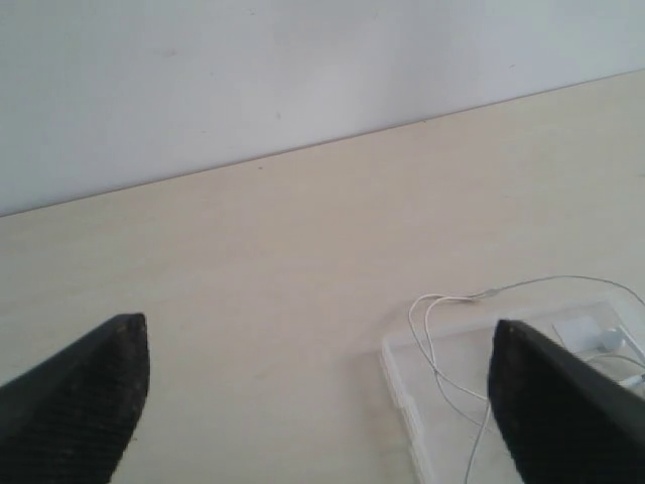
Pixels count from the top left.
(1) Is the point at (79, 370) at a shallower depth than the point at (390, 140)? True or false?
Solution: True.
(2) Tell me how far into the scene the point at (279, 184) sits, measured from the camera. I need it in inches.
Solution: About 19 inches.
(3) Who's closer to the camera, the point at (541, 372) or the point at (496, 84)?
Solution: The point at (541, 372).
